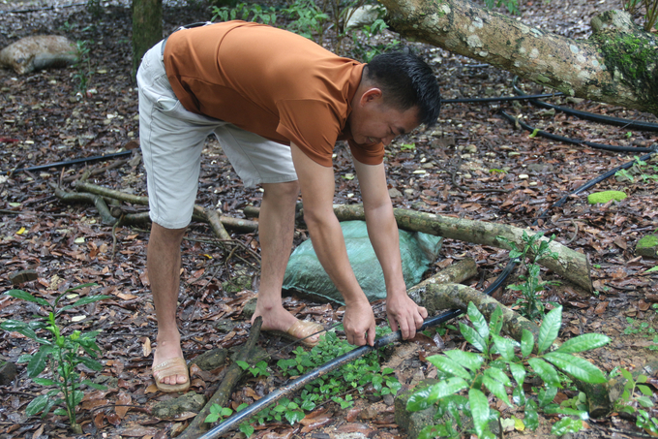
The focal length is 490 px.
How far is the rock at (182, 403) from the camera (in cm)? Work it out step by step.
Endpoints: (152, 414), (204, 397)
Real span ≈ 24.4 cm
Span in pixels = √((204 − 152)² + (414 − 397)²) = 55 px
Distance from the camera = focal length × real span / span in pixels = 490 × 24.4 / 55 = 217.4 cm
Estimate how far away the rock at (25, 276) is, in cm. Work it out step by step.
Endpoints: (9, 279), (37, 272)
Real span ≈ 18.8 cm
Span in pixels = √((37 − 9)² + (279 − 272)²) = 29 px
Distance from the camera = focal length × real span / span in pixels = 490 × 18.8 / 29 = 317.7 cm
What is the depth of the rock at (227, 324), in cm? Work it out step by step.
Endpoints: (215, 323), (239, 323)
Real span ≈ 13.9 cm
Span in pixels = 239 − 215 = 24 px
Distance from the camera = focal length × real span / span in pixels = 490 × 13.9 / 24 = 283.8 cm
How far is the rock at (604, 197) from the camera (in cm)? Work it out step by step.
Endpoints: (587, 199), (626, 194)
Real span ≈ 27.1 cm
Span in pixels = √((626 − 587)² + (199 − 194)²) = 39 px
Distance from the camera = focal length × real span / span in pixels = 490 × 27.1 / 39 = 340.5 cm
